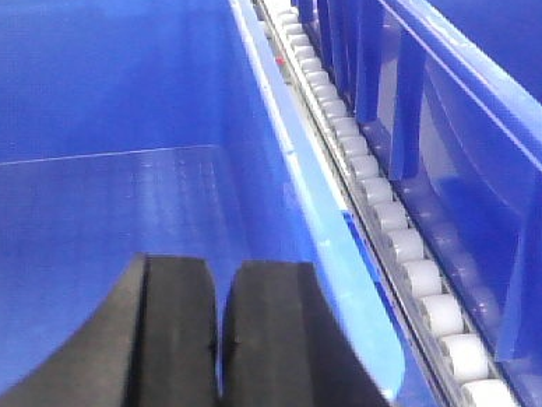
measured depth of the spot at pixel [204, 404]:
3.4 inches
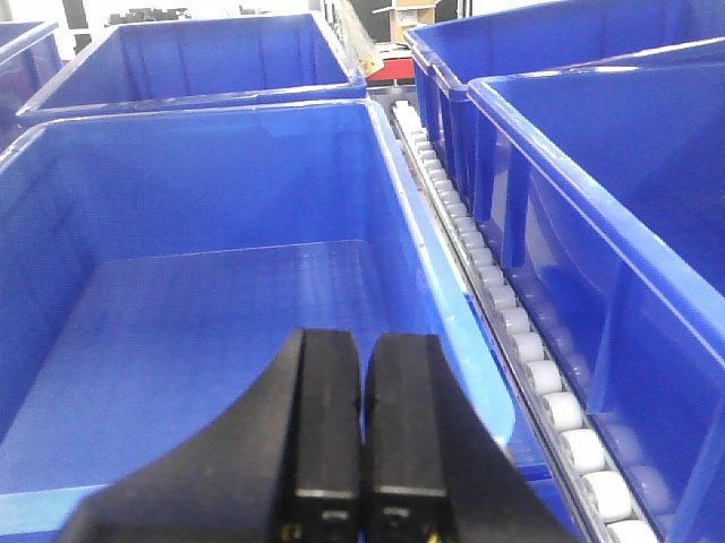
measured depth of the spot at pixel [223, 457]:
2.9 inches
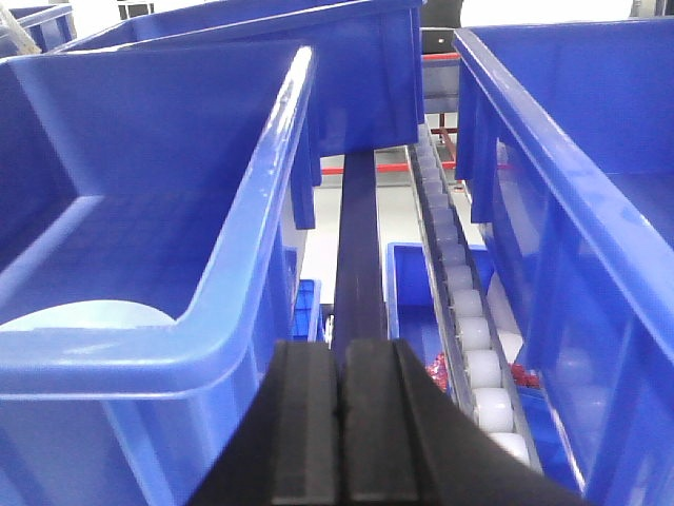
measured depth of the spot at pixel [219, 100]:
23.0 inches
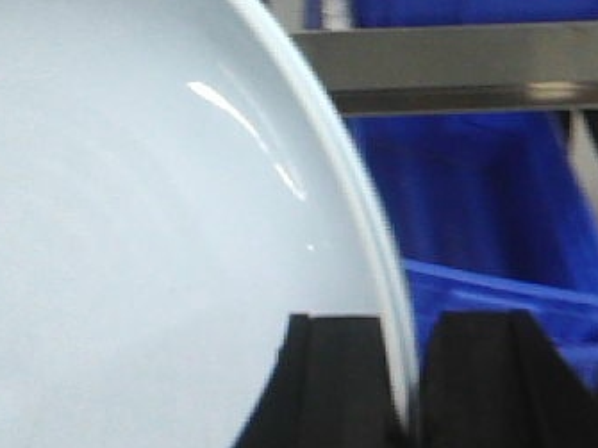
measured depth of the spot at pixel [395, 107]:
36.7 inches
